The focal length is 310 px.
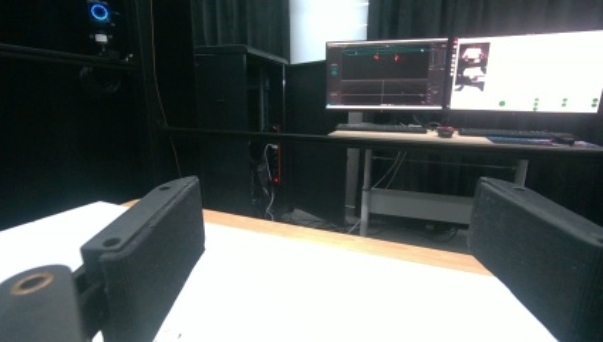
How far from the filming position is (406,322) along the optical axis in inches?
12.69

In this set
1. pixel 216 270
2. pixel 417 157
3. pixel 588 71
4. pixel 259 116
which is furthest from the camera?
pixel 417 157

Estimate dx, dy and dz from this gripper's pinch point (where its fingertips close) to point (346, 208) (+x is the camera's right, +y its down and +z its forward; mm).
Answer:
(328, 276, 2193)

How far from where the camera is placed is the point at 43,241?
491mm

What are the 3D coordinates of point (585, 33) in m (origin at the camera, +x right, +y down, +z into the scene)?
(1.219, -0.588, 1.323)

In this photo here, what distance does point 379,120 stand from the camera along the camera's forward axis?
1.974 meters

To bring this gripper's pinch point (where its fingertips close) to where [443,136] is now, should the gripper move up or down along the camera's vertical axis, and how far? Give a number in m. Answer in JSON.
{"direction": "up", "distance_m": 0.162}

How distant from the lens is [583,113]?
137.1 centimetres

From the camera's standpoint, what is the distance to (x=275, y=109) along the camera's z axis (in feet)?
7.761

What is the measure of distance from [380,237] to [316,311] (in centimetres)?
183.6

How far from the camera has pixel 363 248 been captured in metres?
0.517

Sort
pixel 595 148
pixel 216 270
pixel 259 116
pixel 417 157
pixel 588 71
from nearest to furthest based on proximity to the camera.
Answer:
pixel 216 270 → pixel 595 148 → pixel 588 71 → pixel 259 116 → pixel 417 157

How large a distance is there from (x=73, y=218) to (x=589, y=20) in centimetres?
252.9

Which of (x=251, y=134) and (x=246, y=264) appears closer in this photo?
(x=246, y=264)

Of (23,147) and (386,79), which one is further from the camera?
(386,79)

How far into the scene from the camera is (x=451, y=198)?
179.3 cm

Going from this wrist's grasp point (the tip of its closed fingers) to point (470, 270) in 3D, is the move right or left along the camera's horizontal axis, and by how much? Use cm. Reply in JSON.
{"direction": "right", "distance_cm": 23.4}

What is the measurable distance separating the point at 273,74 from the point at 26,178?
1602 mm

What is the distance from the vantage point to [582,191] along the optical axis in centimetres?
184.5

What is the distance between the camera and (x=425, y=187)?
7.131ft

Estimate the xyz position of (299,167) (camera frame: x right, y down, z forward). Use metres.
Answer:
(-0.013, -0.025, 2.396)

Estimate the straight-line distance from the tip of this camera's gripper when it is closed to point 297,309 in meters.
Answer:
0.272

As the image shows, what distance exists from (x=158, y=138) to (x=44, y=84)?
1.660 ft

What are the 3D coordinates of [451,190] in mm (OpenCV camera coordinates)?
(1031, 134, 2111)

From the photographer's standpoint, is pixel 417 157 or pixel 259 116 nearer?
pixel 259 116

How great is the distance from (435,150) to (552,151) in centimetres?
35.6

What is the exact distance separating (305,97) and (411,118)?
79.0 centimetres
